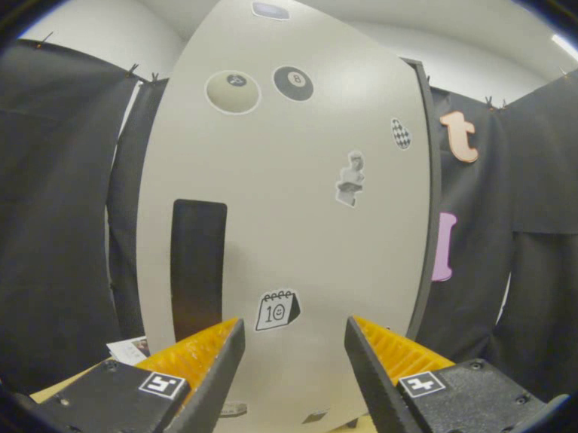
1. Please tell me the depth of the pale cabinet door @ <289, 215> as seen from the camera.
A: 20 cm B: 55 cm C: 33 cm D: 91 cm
A
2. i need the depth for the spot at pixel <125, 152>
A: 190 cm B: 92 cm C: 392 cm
B
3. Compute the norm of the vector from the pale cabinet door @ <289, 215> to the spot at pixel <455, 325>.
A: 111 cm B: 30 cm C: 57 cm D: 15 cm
A
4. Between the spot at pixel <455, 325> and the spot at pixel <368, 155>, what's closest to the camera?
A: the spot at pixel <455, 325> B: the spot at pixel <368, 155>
B
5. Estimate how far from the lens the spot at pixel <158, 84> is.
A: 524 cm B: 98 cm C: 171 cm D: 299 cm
B
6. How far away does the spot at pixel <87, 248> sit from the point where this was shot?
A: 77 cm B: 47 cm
A
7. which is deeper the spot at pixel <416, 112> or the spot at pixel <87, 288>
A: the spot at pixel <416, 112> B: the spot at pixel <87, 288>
B
